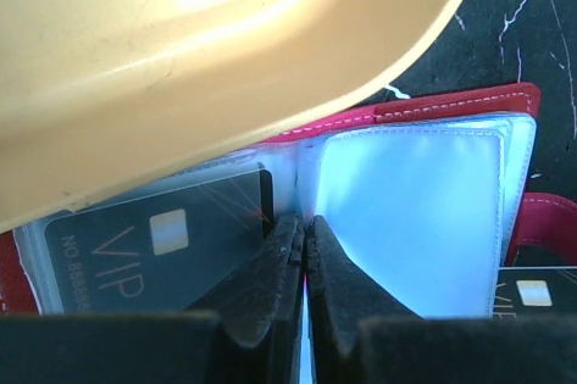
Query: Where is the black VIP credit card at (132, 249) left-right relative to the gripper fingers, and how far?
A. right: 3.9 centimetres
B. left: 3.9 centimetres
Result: B
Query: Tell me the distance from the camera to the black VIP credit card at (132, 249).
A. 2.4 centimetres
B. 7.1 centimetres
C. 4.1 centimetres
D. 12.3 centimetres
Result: D
